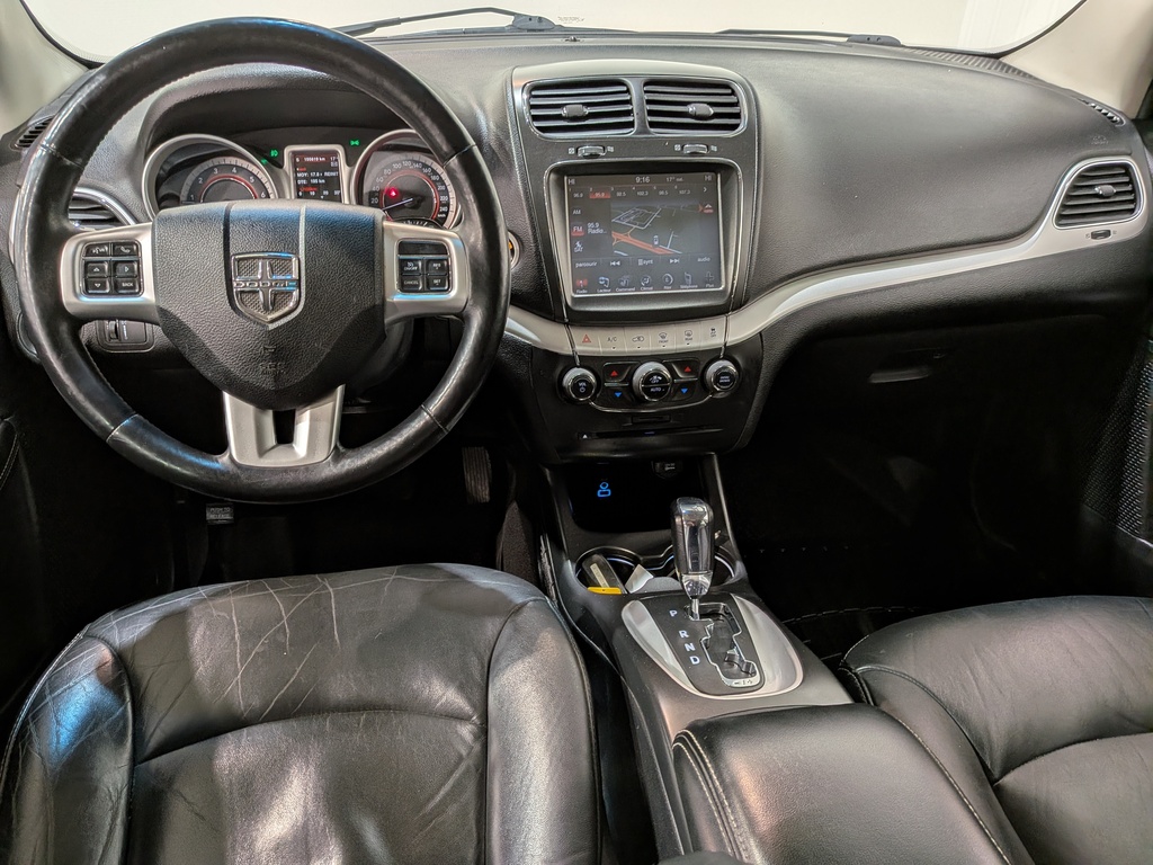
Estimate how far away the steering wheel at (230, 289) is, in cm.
66.4
